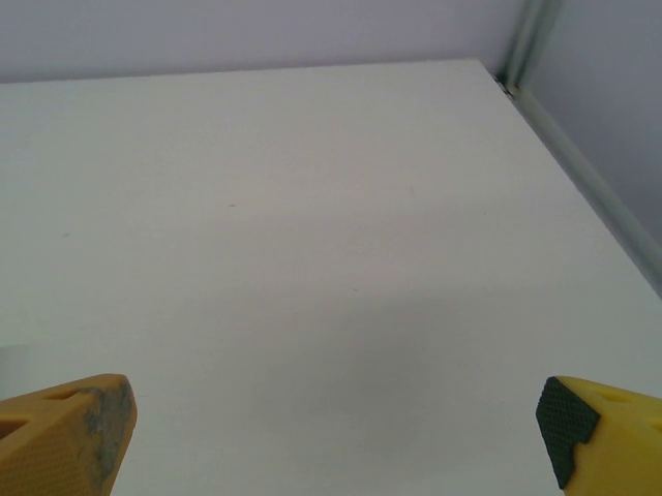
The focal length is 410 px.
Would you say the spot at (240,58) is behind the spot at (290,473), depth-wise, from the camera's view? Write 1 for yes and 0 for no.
1

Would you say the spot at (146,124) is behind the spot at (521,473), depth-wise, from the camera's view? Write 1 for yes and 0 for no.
1

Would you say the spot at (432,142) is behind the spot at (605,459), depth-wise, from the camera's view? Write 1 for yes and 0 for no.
1

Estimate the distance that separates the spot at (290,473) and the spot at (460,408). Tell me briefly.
105 millimetres

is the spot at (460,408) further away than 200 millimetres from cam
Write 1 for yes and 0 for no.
1

